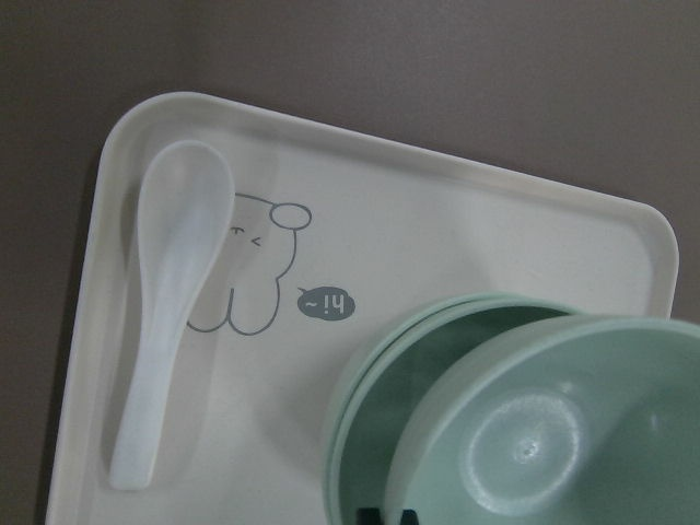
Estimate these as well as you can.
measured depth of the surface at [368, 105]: 0.24 meters
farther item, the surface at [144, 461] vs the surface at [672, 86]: The surface at [672, 86]
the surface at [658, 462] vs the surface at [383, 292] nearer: The surface at [658, 462]
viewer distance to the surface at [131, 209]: 0.21 meters
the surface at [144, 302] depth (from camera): 0.20 meters
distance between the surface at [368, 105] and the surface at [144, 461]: 0.19 meters
